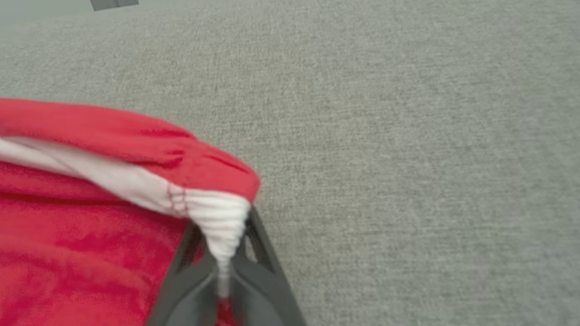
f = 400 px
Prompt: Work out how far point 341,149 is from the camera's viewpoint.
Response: 14.6 cm.

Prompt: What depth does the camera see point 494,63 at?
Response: 18.2 cm.

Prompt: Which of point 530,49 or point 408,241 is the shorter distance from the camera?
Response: Point 408,241.

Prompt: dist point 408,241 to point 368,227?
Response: 1.1 cm.

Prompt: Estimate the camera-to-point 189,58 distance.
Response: 19.8 cm.

